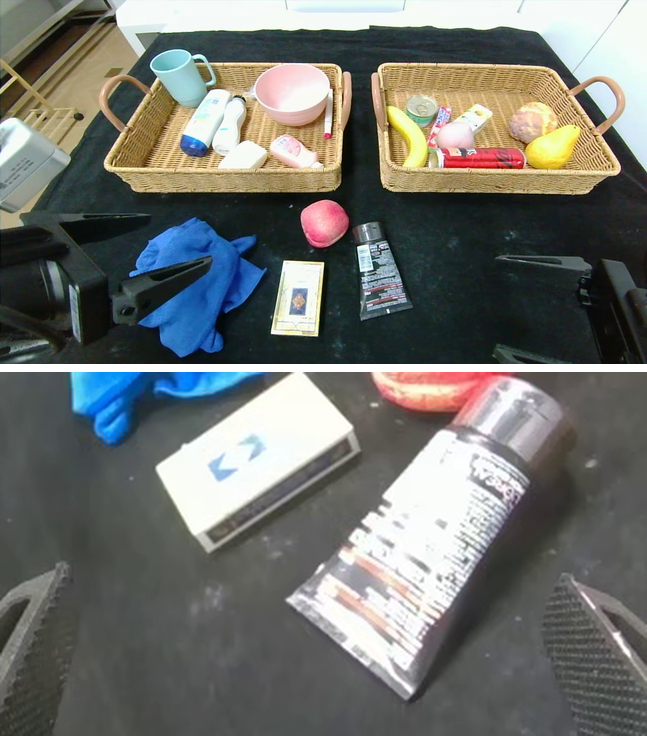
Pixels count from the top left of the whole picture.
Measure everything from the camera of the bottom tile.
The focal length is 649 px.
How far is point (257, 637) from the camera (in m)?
0.31
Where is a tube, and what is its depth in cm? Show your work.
Pixel: (436, 530)
Opposite edges: (347, 653), (555, 402)
Span in pixels = √((555 - 347)² + (653 - 402)²) = 326 px
Physical span ≈ 13.0 cm
Depth = focal length · physical span / span in pixels = 649 · 13.0 / 326 = 25.9 cm
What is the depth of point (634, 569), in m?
0.25
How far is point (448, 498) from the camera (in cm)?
25.9
